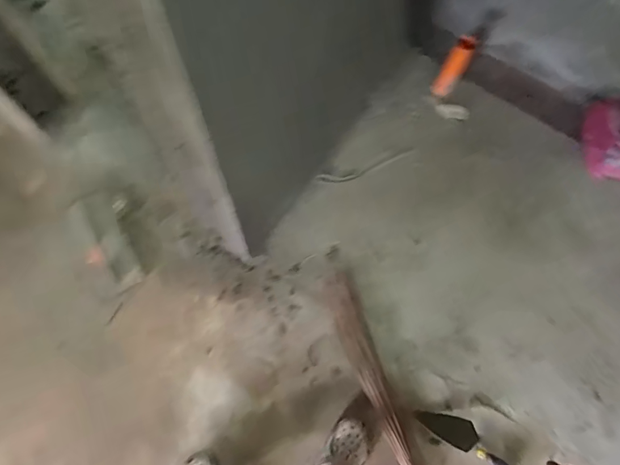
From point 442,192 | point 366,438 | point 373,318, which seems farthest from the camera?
point 442,192

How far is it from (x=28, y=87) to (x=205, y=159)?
1260 millimetres

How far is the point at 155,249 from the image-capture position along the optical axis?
53.94 inches

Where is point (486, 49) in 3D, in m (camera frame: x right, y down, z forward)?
(0.864, -0.891, 2.051)

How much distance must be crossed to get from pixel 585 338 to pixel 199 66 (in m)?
1.54

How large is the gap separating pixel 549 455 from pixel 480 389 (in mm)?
278

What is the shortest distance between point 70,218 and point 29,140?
29.7 centimetres

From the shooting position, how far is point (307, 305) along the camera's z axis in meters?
1.36

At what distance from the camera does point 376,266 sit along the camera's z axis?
1395 millimetres

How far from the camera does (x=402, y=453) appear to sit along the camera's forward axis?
1.23m

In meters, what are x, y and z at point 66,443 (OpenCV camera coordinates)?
(-0.699, 0.607, 1.244)

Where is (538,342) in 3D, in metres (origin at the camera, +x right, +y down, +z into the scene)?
(0.775, 0.373, 1.413)

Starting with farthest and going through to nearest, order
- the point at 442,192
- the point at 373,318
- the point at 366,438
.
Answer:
the point at 442,192 > the point at 373,318 > the point at 366,438

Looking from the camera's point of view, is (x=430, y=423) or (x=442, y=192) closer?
(x=430, y=423)

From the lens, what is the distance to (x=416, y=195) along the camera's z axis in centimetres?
156.5

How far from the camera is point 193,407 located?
50.66 inches

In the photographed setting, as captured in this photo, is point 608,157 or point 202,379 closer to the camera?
point 202,379

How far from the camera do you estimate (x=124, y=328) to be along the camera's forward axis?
1.32 meters

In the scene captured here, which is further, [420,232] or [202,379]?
[420,232]

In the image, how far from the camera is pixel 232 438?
127.0cm

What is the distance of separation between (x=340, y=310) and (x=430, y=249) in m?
0.50

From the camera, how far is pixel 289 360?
1332 mm

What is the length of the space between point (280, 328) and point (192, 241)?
39.8 cm
